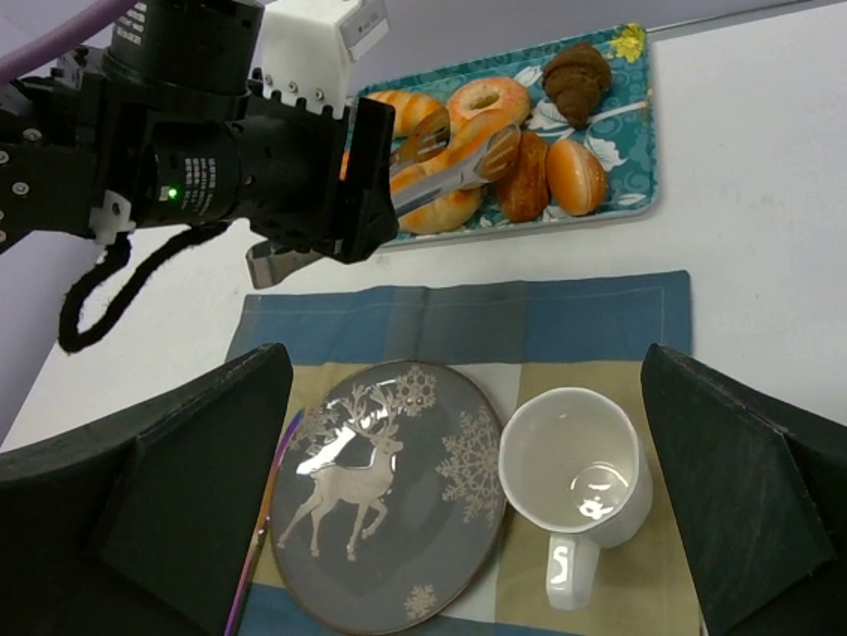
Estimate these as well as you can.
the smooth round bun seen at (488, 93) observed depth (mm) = 647
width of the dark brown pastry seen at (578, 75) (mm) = 67
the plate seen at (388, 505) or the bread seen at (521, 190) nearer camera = plate
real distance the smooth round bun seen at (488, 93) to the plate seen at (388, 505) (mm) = 431
